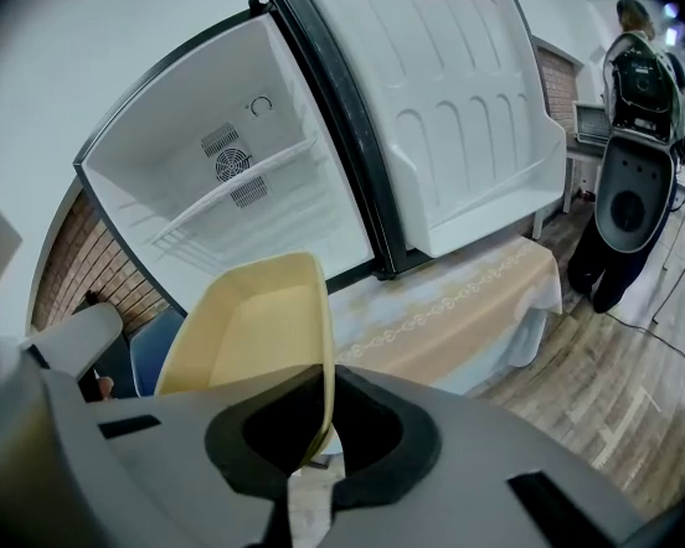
Comparing the spot at x=303, y=368 and the yellow container at x=256, y=335, the more distant object is the yellow container at x=256, y=335.
The distance between the lens and the spot at x=238, y=353 is 14.6 centimetres.
Looking through the camera, the spot at x=283, y=151 is about 25.7 centimetres away.
Between the yellow container at x=256, y=335 and the spot at x=238, y=353, the distance is 2.4 centimetres.
